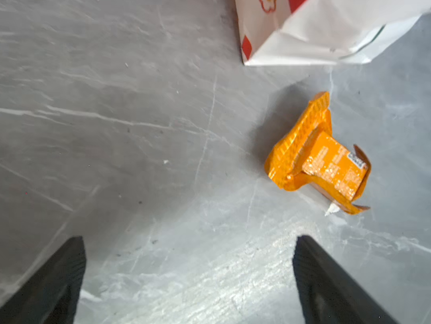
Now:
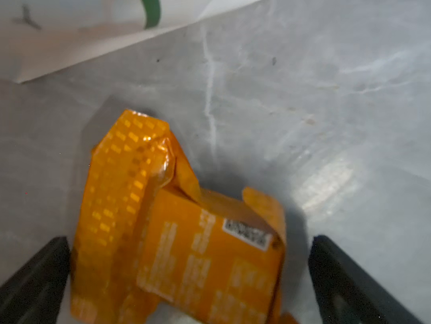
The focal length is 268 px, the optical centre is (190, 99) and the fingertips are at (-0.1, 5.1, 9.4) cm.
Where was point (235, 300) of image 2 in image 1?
[345, 185]
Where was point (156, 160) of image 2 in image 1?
[322, 118]
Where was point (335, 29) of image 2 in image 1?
[385, 87]
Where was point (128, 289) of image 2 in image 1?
[296, 171]
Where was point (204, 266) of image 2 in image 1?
[335, 168]
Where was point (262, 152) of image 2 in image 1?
[350, 132]
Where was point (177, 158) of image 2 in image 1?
[328, 118]
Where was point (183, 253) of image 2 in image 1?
[328, 161]
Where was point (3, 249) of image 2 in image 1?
[218, 145]
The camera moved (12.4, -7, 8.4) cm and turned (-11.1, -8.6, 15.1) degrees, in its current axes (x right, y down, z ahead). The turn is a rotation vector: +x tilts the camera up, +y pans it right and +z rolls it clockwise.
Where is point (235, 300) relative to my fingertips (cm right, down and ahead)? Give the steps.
Match in image 1: (345, 185)
Lens distortion: small
Without the rotation = (345, 185) rotated by (11.1, 8.6, -15.1) degrees = (410, 86)
Shift in y = 86 − 300 = -214 px
Pixels from centre = 86 − 99 = -13 px
Depth = (focal length × move down − pixels from centre × move ahead) ÷ shift = (268 × (-7) − (-13) × 8.4) ÷ (-214) = (-1876 − (-109.2)) ÷ (-214) = -1766.8 ÷ (-214) = 8.3 cm
Right of the camera ≈ 1.4 cm
Down from the camera ≈ 5.8 cm
Offset = (right, down, depth) − fingertips = (1.4, 5.8, 8.3) − (-0.1, 5.1, 9.4) = (1.5, 0.7, -1.1) cm
Would the fingertips close on that exact spot? yes
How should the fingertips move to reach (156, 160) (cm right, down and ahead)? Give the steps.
Match in image 1: (322, 118)
Lens distortion: small
Without the rotation = (322, 118) rotated by (11.1, 8.6, -15.1) degrees = (372, 21)
Shift in x = 372 − 156 = 216 px
Pixels from centre = 372 − 190 = 182 px
Depth = (focal length × move right − pixels from centre × move ahead) ÷ shift = (268 × 12.4 − 182 × 8.4) ÷ 216 = (3323.2 − 1528.8) ÷ 216 = 1794.4 ÷ 216 = 8.3 cm
Right of the camera = (x − centre x) × depth ÷ focal length = (156 − 190) × 8.3 ÷ 268 = -1.1 cm
Down from the camera = (y − centre y) × depth ÷ focal length = (160 − 99) × 8.3 ÷ 268 = 1.9 cm
Offset = (right, down, depth) − fingertips = (-1.1, 1.9, 8.3) − (-0.1, 5.1, 9.4) = (-1.0, -3.2, -1.1) cm
Would the fingertips close on that exact spot? no
